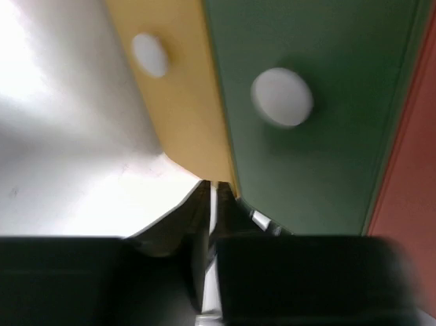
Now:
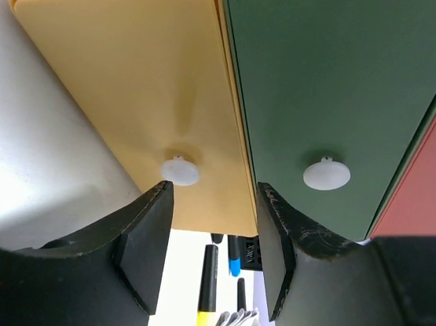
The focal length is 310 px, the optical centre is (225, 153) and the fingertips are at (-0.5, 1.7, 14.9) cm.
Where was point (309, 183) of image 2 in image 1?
[264, 108]
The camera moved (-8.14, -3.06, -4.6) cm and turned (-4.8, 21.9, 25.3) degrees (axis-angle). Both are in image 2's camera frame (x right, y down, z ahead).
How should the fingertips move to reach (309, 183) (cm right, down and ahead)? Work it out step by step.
In image 1: (264, 108)
Lens distortion: small
Corrected for the turn = (264, 108) rotated by (4.8, -21.9, -25.3) degrees = (116, 93)
Disparity in x = 116 - 309 = -193 px
Pixels from centre = 116 - 225 = -109 px
Depth = (focal length * move right - pixels from centre * move ahead) / disparity = (310 * (-8.14) - (-109) * (-4.6)) / (-193) = (-2523.4 - 501.4) / (-193) = -3024.8 / (-193) = 15.7 cm
Right of the camera = (x - centre x) * depth / focal length = (309 - 225) * 15.7 / 310 = 4.3 cm
Down from the camera = (y - centre y) * depth / focal length = (183 - 153) * 15.7 / 310 = 1.5 cm
Offset = (right, down, depth) - fingertips = (4.3, 1.5, 15.7) - (-0.5, 1.7, 14.9) = (4.8, -0.2, 0.8) cm
Would the fingertips close on that exact spot? maybe
